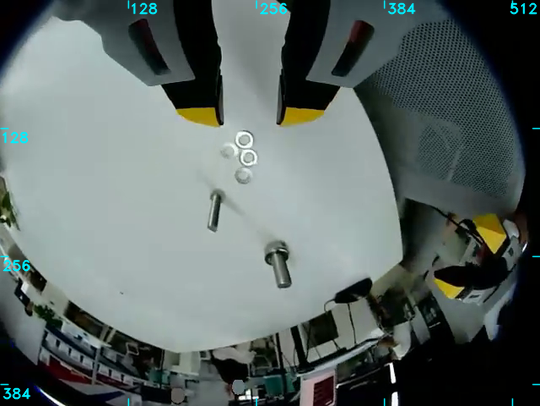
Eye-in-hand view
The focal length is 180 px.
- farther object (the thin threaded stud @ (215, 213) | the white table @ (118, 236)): the white table
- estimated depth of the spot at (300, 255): 271mm
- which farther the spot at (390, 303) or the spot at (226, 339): the spot at (390, 303)
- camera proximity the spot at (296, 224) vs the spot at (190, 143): the spot at (190, 143)
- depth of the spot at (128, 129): 142mm
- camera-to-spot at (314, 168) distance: 194mm
